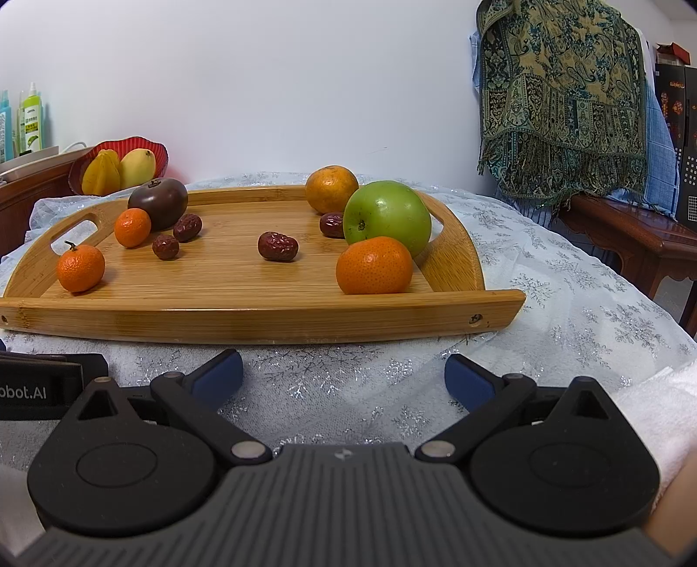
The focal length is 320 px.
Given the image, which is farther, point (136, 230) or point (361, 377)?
point (136, 230)

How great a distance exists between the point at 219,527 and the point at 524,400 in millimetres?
78

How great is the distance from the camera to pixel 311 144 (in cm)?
66.5

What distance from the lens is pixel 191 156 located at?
641 millimetres

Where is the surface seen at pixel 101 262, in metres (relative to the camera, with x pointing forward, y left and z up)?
(0.185, 0.175, 0.011)

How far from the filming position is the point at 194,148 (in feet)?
2.080

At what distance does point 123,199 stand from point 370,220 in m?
0.322

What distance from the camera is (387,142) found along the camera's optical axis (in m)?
0.679

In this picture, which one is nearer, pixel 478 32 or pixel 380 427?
pixel 380 427

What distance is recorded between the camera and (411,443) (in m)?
0.117

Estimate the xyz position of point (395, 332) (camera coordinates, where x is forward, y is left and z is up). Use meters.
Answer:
(0.161, -0.025, -0.027)

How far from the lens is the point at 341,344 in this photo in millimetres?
164

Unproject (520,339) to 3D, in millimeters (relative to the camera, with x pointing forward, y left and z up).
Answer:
(169, -103, -36)

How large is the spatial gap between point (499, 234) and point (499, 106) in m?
0.458

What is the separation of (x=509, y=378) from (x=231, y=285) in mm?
168

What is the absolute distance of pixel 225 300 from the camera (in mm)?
148

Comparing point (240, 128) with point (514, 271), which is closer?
point (514, 271)

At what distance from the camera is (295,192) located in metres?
0.363

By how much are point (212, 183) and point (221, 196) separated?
273 mm

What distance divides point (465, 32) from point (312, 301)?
773 millimetres

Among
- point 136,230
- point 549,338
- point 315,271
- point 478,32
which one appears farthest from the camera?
point 478,32

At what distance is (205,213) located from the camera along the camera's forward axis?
12.75 inches

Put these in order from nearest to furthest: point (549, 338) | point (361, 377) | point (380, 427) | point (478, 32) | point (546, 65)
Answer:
point (380, 427)
point (361, 377)
point (549, 338)
point (546, 65)
point (478, 32)
